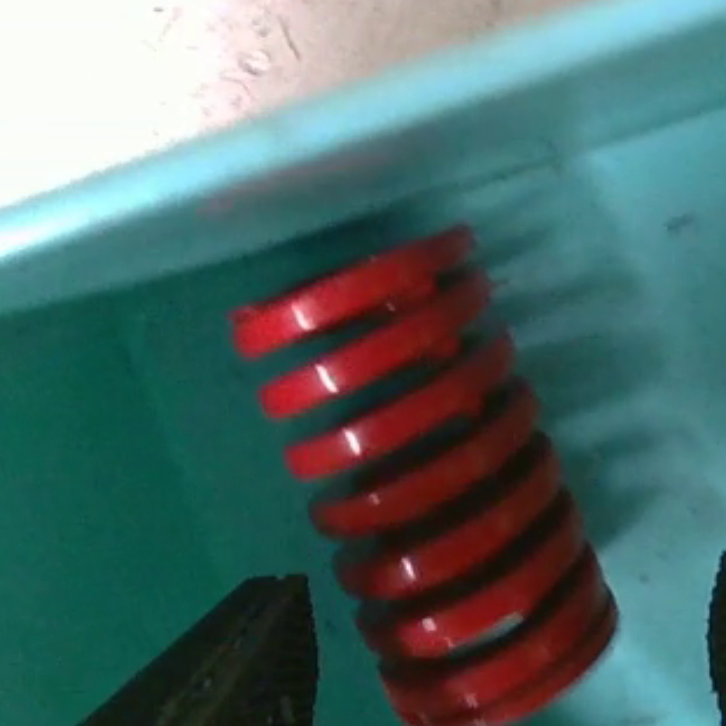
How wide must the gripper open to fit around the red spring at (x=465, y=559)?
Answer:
26 millimetres.
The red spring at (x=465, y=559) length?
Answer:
50 millimetres.
